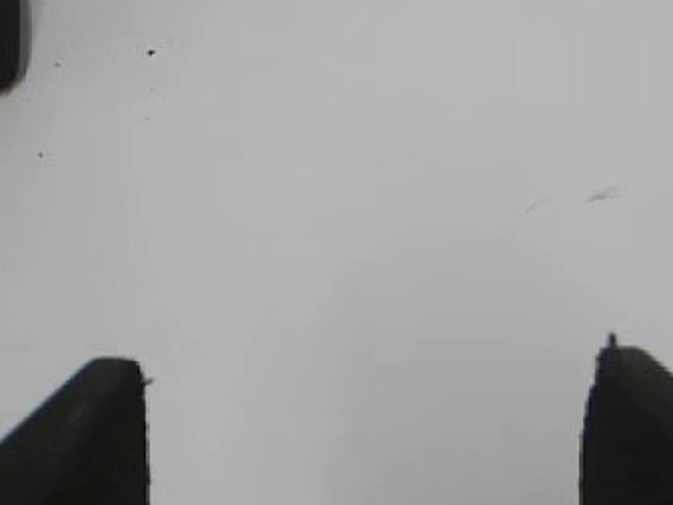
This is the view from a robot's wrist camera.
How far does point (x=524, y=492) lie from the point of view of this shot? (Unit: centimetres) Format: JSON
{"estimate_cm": 32.6}
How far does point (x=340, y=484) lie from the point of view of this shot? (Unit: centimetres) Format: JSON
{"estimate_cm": 33.2}
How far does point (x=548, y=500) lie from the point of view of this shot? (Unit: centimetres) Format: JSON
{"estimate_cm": 32.4}
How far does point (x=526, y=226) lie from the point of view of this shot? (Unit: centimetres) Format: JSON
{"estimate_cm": 37.8}
